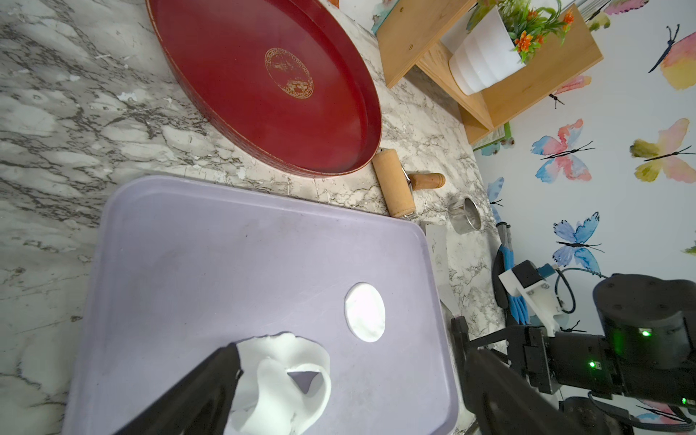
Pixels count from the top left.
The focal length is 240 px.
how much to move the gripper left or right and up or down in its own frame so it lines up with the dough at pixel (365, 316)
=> 0.017 m right, 0.136 m down
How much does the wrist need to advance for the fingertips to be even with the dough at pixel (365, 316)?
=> approximately 0.149 m
